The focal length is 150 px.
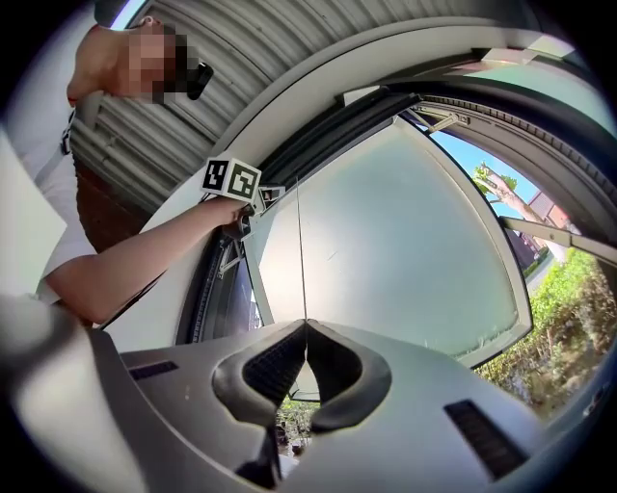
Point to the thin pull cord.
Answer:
(299, 241)

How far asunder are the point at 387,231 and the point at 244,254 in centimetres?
55.9

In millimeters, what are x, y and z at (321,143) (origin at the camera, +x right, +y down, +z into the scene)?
(44, -366, 451)

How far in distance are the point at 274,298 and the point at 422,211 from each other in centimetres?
58.3

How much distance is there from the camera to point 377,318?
0.36 m

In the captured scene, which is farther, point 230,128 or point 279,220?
point 230,128

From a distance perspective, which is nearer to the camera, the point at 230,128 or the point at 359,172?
the point at 359,172

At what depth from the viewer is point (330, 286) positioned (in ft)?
1.46

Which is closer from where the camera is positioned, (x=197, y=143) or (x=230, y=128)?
(x=230, y=128)

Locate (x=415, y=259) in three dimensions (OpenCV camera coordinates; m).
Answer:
(0.282, 0.032, 0.338)

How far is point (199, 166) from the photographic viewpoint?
4.179 feet

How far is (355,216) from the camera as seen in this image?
1.445 ft

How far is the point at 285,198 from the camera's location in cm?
60.2

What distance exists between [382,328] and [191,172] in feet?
6.94

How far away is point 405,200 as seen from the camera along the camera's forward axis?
1.207 ft

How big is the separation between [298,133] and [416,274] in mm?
1249

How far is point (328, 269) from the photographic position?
1.502ft

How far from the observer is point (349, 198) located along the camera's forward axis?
1.503 ft
